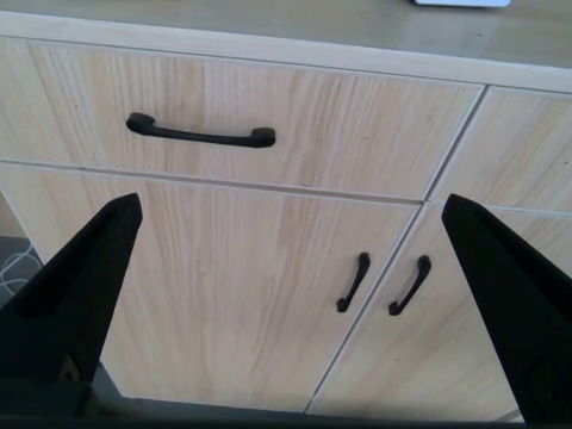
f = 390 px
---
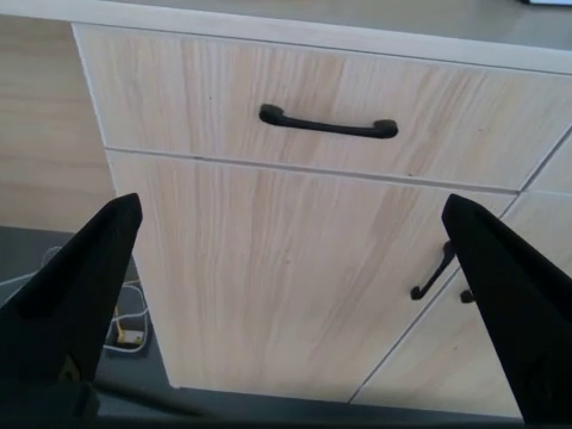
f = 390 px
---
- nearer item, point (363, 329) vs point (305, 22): Point (305, 22)
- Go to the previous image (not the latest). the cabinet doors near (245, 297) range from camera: 53.5 cm
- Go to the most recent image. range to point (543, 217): 44.8 cm
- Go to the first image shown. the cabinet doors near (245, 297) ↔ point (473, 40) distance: 38.1 cm
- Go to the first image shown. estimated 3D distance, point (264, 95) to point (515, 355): 24.7 cm
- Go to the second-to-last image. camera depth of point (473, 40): 31.0 cm
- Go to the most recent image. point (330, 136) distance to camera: 36.4 cm
